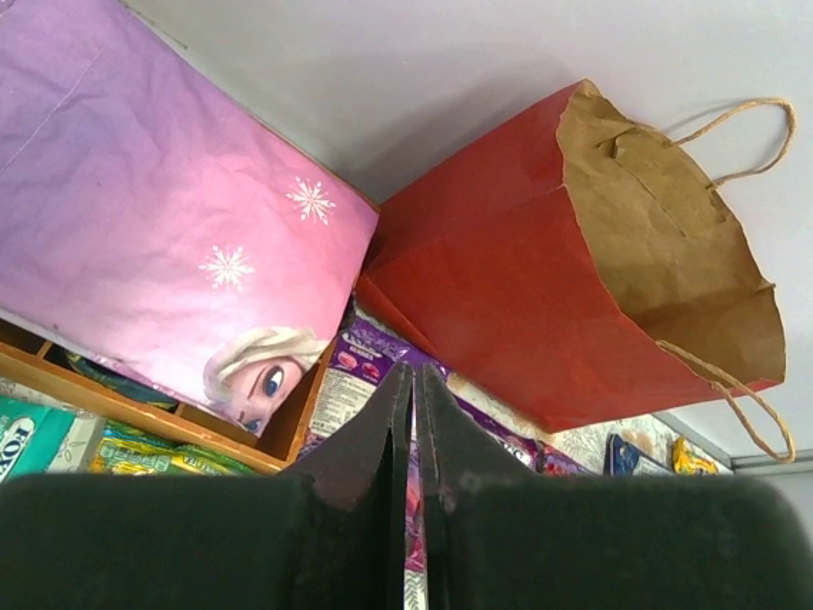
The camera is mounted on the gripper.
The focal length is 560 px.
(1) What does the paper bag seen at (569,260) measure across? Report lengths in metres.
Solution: 0.324 m
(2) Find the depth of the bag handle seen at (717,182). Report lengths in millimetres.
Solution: 495 mm
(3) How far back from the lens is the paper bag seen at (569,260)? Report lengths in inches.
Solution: 13.6 in
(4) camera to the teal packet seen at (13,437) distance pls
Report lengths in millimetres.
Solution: 324 mm
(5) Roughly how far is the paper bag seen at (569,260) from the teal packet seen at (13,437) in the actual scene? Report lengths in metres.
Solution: 0.350 m
